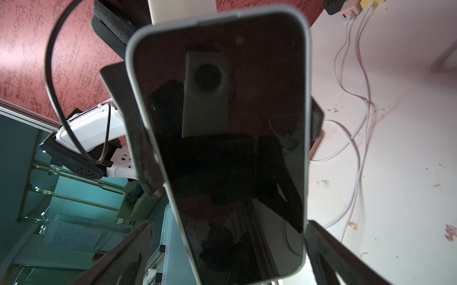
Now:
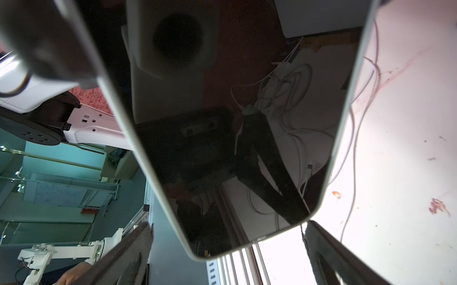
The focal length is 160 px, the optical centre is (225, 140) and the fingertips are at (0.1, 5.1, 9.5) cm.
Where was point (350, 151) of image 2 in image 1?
[358, 181]
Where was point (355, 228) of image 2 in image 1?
[377, 260]
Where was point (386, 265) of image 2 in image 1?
out of view
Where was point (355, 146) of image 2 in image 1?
[362, 176]
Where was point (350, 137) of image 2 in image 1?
[358, 168]
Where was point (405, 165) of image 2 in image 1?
[413, 192]
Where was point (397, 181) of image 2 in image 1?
[409, 209]
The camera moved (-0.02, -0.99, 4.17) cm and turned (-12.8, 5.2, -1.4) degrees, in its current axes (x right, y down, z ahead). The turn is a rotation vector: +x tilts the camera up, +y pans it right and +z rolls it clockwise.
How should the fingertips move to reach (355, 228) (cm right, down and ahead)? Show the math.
Match in image 1: (377, 260)
Lens distortion: small
With the camera's turn undone = (377, 260) rotated by (12.8, -5.2, 1.4) degrees = (334, 208)
Parallax in x = 334 - 355 = -21 px
Pixels from centre = 334 - 225 = 109 px
Depth = (focal length * move right - pixels from centre * move ahead) / parallax = (160 * (-0.02) - 109 * 4.17) / (-21) = (-3.2 - 454.53) / (-21) = -457.73 / (-21) = 21.8 cm
Right of the camera: about 17.8 cm
Down from the camera: about 11.3 cm
Offset = (right, down, depth) - fingertips = (17.8, 11.3, 21.8) - (0.1, 5.1, 9.5) = (17.7, 6.2, 12.3) cm
Between the fingers? no
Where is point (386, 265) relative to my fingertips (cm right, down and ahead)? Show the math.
Match in image 1: out of view, so can't triangulate
Depth: about 18.6 cm
Right of the camera: about 18.8 cm
Down from the camera: about 13.7 cm
Offset = (right, down, depth) - fingertips = (18.8, 13.7, 18.6) - (0.1, 5.1, 9.5) = (18.7, 8.6, 9.1) cm
Between the fingers? no
